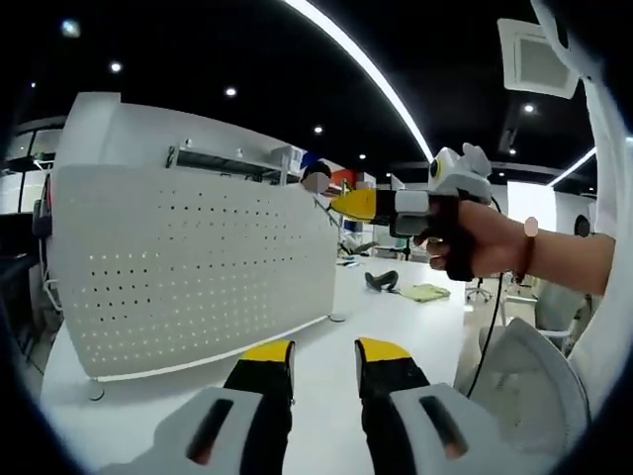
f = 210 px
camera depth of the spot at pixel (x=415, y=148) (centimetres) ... 419.1
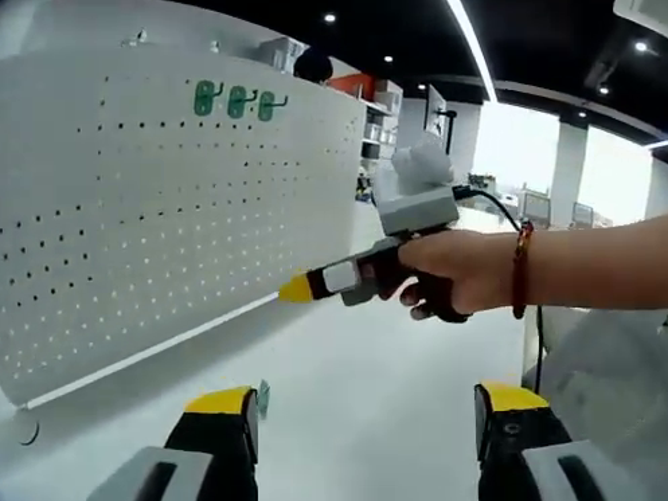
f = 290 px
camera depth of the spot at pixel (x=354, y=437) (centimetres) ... 24.0
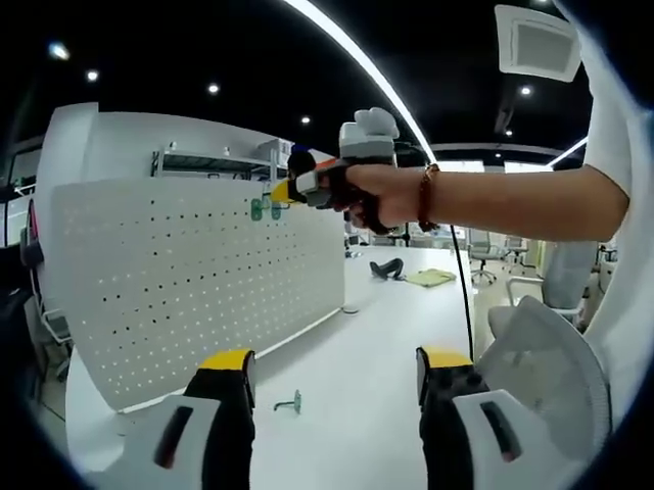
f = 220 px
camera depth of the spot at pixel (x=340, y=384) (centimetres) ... 34.0
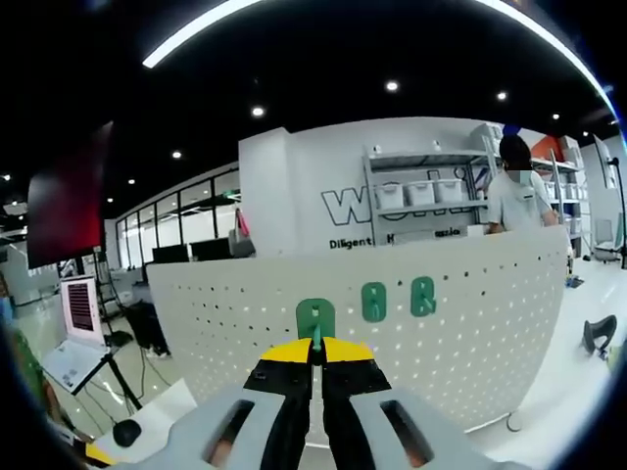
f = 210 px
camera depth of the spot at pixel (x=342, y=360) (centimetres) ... 8.0
